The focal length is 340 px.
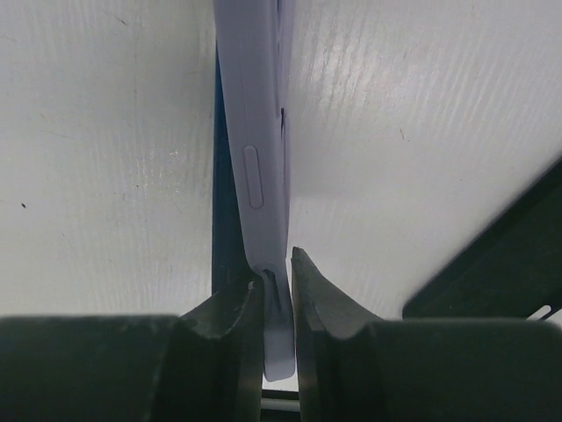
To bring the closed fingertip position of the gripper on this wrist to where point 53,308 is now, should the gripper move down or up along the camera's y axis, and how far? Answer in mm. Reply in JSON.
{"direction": "down", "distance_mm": 38}

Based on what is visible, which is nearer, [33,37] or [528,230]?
[33,37]

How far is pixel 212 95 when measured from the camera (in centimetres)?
14.9

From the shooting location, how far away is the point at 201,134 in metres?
0.16

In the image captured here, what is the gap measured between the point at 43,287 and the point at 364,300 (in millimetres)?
190

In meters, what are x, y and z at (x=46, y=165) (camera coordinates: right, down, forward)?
(-0.112, -0.024, 0.161)

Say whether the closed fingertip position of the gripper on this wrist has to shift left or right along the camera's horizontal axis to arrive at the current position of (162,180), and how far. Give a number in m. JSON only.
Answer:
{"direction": "left", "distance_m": 0.057}

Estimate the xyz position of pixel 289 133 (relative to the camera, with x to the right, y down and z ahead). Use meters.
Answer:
(0.003, -0.038, 0.156)

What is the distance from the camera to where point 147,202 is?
0.566 ft

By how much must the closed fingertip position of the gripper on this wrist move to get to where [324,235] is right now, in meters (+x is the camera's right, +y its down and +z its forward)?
(0.024, -0.007, 0.038)

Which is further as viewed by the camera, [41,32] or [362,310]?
[41,32]

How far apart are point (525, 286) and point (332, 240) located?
12.2cm

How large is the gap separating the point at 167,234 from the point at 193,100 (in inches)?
2.83

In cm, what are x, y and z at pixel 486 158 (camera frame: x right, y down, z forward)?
(10.2, -2.8, 16.9)

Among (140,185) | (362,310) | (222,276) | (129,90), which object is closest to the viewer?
(362,310)

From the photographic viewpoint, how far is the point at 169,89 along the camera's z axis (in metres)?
0.15

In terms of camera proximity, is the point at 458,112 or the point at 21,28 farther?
the point at 458,112

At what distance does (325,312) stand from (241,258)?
4.3 cm

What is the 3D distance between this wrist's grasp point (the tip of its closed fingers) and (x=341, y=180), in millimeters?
52

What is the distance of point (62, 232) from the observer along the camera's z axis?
178 millimetres

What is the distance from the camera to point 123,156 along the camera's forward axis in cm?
16.0

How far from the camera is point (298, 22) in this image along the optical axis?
0.14m

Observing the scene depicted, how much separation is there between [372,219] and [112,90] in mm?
139

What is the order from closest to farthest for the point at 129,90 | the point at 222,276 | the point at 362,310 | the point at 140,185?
the point at 362,310
the point at 222,276
the point at 129,90
the point at 140,185

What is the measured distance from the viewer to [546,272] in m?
0.20

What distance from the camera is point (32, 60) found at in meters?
0.14
